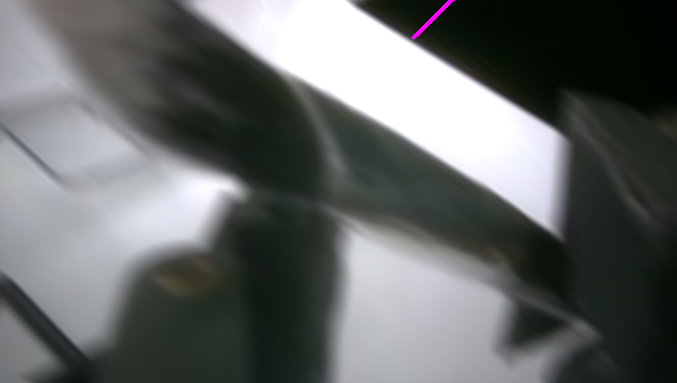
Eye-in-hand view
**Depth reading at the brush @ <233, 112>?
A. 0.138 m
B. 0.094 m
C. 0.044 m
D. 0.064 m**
D

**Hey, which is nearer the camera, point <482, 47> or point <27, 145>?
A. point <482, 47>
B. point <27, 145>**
B

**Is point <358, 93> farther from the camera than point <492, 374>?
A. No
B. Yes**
B

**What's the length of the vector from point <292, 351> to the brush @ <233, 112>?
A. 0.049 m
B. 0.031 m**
B

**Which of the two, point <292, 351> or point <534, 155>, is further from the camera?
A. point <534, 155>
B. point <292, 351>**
A

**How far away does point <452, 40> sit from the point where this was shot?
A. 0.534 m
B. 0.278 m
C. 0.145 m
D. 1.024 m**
D

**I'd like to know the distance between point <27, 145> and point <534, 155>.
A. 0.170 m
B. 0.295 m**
B

